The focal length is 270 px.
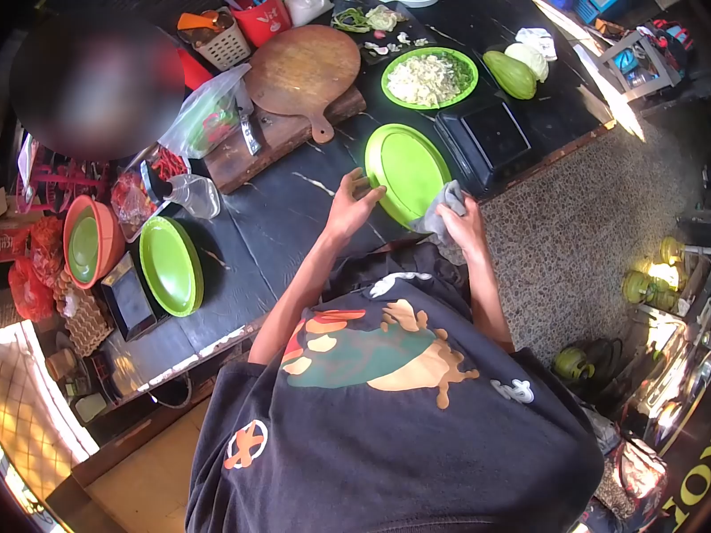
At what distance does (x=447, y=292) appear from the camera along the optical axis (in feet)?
1.24

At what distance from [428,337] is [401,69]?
556 millimetres

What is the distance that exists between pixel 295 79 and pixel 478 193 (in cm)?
47.0

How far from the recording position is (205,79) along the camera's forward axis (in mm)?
469

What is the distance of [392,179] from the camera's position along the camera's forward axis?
0.52 meters

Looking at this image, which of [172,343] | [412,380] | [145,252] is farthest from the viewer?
[172,343]

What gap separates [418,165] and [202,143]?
0.46m

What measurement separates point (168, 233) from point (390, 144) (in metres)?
0.52

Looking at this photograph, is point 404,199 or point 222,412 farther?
point 404,199

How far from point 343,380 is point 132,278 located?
622 millimetres

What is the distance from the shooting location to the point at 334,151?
0.54m

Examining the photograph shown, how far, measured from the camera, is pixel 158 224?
50.6cm

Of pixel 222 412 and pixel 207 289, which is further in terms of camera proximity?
pixel 207 289

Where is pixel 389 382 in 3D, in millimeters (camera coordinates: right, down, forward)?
(30, 103, 225)

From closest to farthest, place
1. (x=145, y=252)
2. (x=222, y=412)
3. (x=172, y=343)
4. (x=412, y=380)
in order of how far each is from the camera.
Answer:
(x=412, y=380) < (x=222, y=412) < (x=145, y=252) < (x=172, y=343)

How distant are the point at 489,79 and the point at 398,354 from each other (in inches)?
26.23

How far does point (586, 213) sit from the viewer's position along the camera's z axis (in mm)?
1267

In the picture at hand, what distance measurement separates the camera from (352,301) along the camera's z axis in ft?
1.28

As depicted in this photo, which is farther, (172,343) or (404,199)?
(172,343)

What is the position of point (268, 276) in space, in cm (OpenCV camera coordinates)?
(-19.1, 2.2, 57.8)

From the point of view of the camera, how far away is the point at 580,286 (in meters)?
1.35

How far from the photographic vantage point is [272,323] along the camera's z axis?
39.2cm

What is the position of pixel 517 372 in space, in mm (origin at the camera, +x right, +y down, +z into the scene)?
(163, 108, 226)
